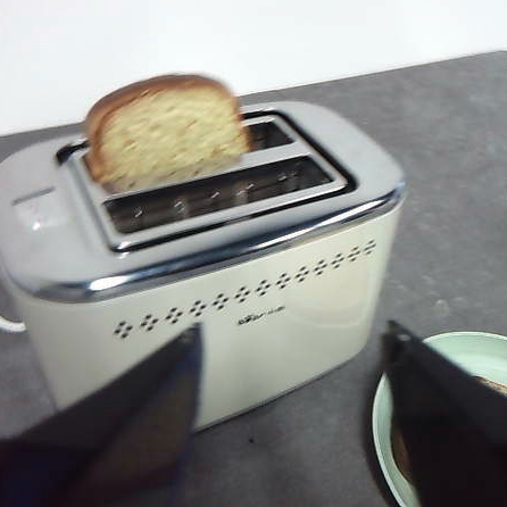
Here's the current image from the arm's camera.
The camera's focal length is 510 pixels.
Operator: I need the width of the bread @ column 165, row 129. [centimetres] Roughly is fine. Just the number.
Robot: 6
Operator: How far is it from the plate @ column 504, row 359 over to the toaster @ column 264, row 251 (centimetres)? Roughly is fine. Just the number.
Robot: 27
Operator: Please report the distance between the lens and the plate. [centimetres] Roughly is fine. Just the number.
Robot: 44
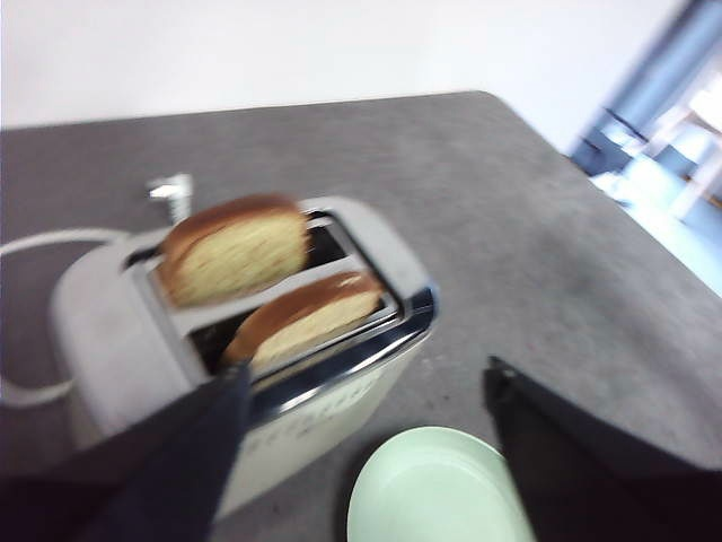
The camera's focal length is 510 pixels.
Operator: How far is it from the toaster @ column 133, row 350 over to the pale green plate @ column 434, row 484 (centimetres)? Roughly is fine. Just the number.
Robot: 31
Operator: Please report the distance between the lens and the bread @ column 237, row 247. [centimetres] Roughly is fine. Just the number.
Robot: 33
